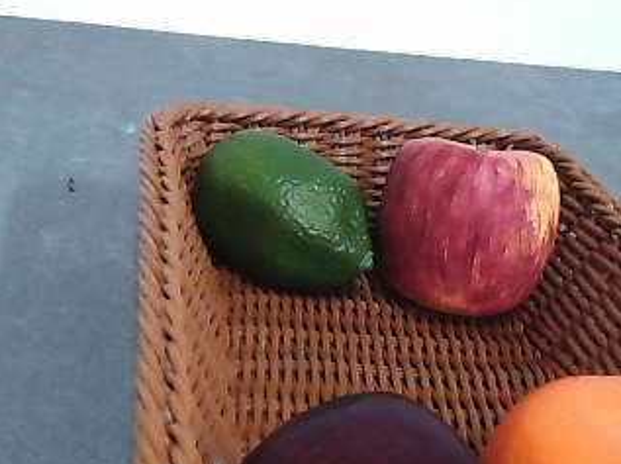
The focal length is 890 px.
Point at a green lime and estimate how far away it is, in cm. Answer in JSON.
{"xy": [279, 210], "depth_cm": 34.9}
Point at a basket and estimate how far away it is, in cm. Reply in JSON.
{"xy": [236, 353], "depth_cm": 33.6}
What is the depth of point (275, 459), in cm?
21.4
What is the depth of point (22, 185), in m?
0.45
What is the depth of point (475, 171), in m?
0.34
